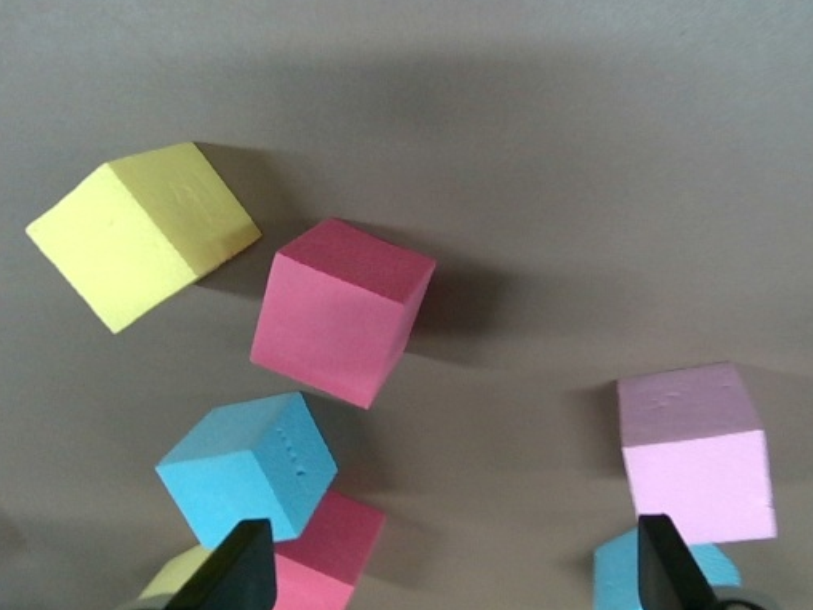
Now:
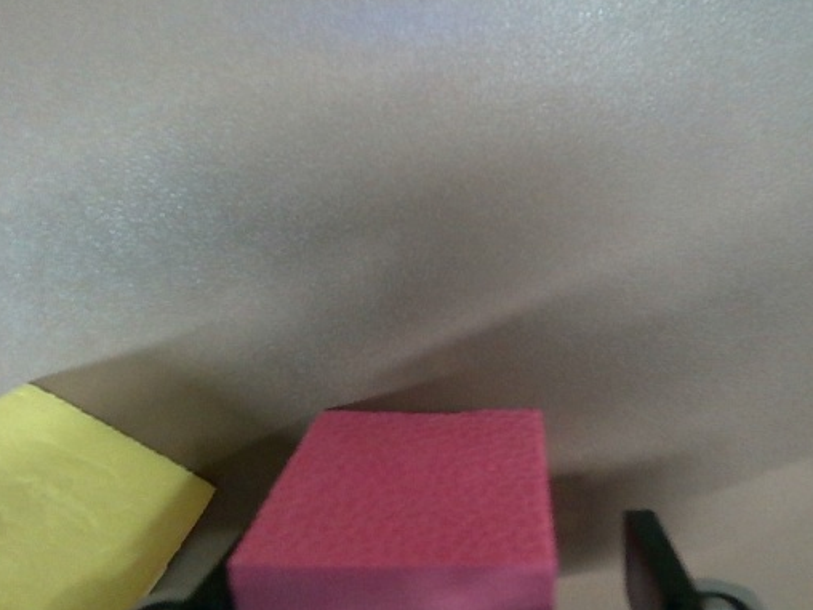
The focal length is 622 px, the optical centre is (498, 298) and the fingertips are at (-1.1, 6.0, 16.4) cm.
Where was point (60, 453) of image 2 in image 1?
[200, 183]
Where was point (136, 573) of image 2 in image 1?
[222, 252]
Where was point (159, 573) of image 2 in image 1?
[230, 256]
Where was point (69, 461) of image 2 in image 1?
[204, 189]
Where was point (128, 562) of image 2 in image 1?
[220, 245]
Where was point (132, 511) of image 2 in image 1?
[225, 224]
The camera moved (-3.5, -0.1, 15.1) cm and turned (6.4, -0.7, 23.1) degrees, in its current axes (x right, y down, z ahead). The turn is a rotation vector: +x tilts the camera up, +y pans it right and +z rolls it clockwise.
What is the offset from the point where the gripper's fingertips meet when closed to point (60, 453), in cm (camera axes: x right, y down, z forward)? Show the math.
Match in image 1: (200, 183)
Lens distortion: small
Without the rotation = (200, 183) rotated by (-6.4, 0.7, -23.1) degrees = (203, 375)
Parallax in x = 203 - 60 = 143 px
Pixels from centre = 203 - 498 = -295 px
Depth = (focal length * move right - pixels from centre * move ahead) / parallax = (622 * (-3.5) - (-295) * 15.1) / 143 = (-2177 - (-4454.5)) / 143 = 2277.5 / 143 = 15.9 cm
Right of the camera: about -11.4 cm
Down from the camera: about 4.0 cm
Offset = (right, down, depth) - fingertips = (-11.4, 4.0, 15.9) - (-1.1, 6.0, 16.4) = (-10.3, -2.0, -0.5) cm
Between the fingers? no
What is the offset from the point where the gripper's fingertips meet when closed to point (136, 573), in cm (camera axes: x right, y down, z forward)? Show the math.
Match in image 1: (222, 252)
Lens distortion: small
Without the rotation = (222, 252) rotated by (-6.4, 0.7, -23.1) degrees = (247, 431)
Parallax in y = 431 - 573 = -142 px
Pixels from centre = 431 - 298 = 133 px
Depth = (focal length * move down - pixels from centre * move ahead) / parallax = (622 * (-0.1) - 133 * 15.1) / (-142) = (-62.2 - 2008.3) / (-142) = -2070.5 / (-142) = 14.6 cm
Right of the camera: about -8.6 cm
Down from the camera: about 6.6 cm
Offset = (right, down, depth) - fingertips = (-8.6, 6.6, 14.6) - (-1.1, 6.0, 16.4) = (-7.5, 0.6, -1.8) cm
Between the fingers? no
